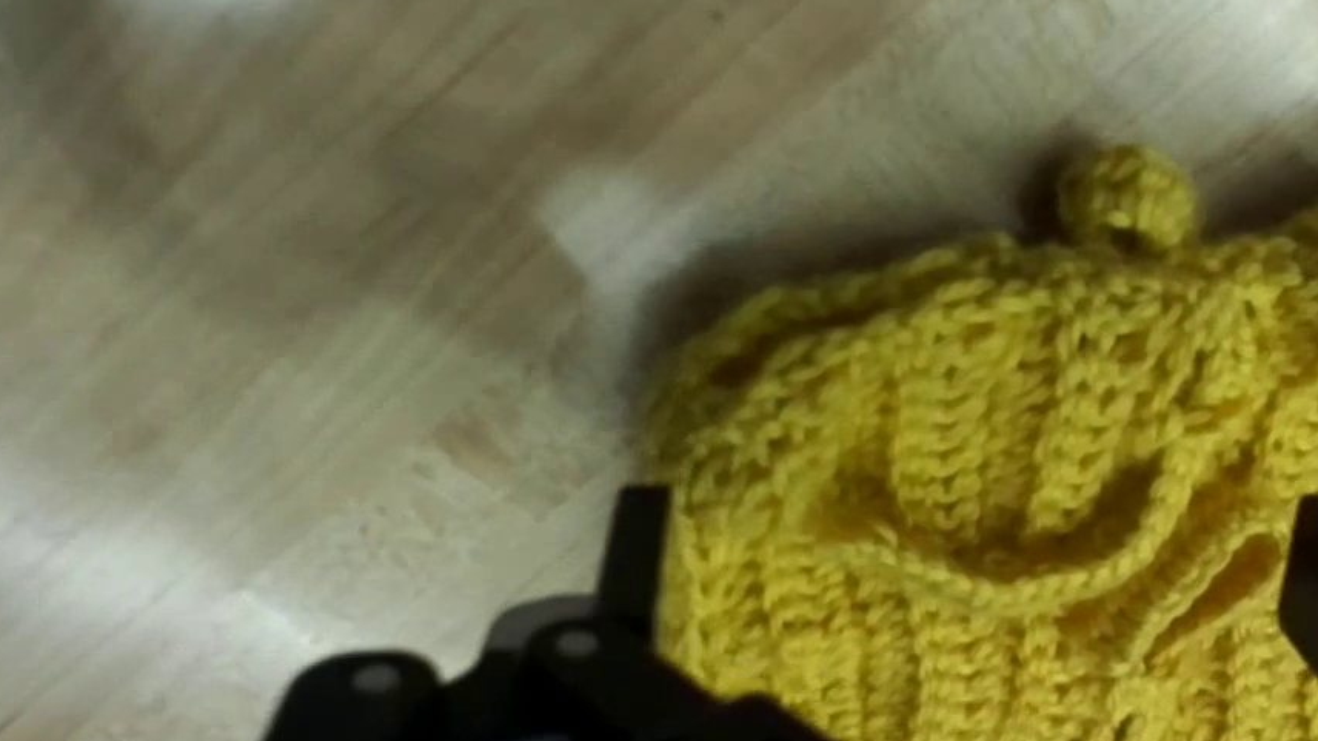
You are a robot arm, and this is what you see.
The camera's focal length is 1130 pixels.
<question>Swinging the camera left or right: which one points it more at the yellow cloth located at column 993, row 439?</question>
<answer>right</answer>
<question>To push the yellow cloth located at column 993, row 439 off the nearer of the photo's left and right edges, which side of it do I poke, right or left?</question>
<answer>left</answer>
